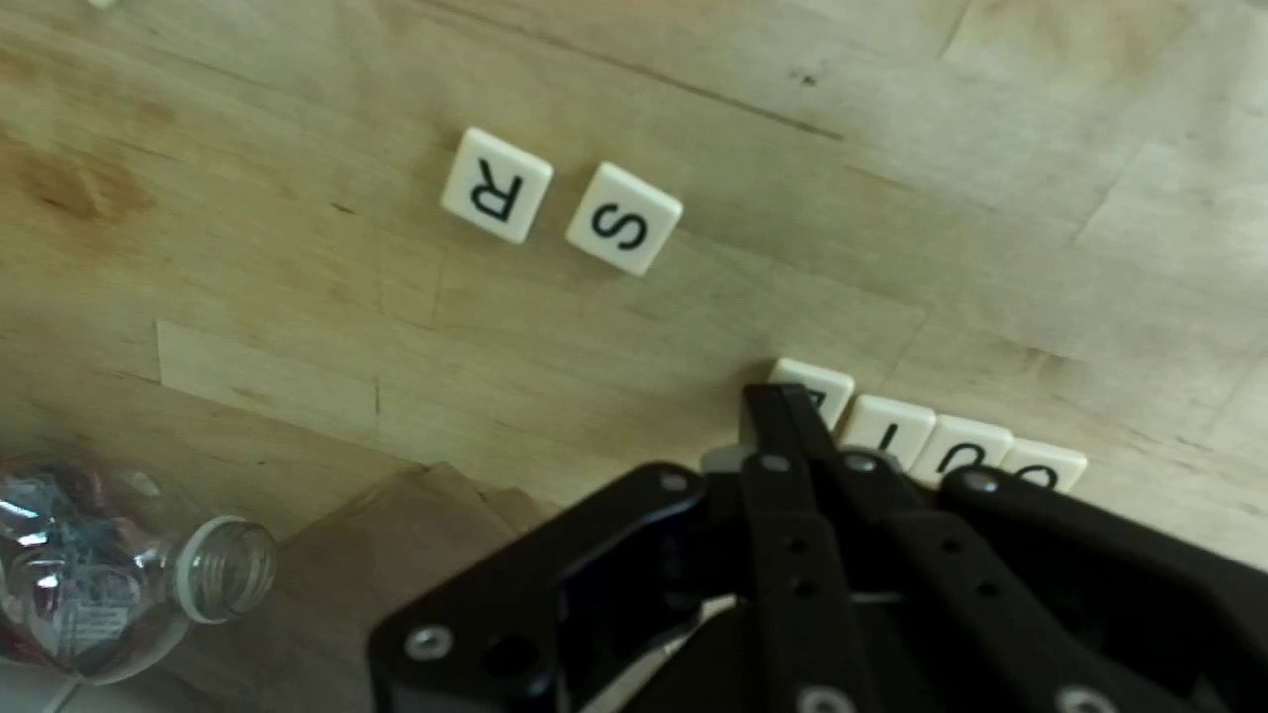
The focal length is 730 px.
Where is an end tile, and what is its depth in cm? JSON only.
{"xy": [817, 380], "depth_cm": 17.0}
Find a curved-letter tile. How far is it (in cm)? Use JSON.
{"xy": [960, 447], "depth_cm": 17.4}
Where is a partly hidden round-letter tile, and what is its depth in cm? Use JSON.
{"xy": [1050, 462], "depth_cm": 17.4}
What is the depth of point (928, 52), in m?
0.128
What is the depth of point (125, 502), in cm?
21.9
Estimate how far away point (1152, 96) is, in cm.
12.8
